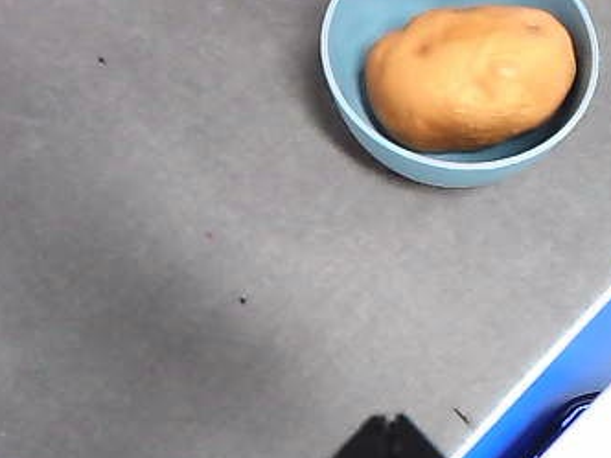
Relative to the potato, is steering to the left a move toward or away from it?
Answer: Away from.
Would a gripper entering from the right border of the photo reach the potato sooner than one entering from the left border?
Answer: Yes.
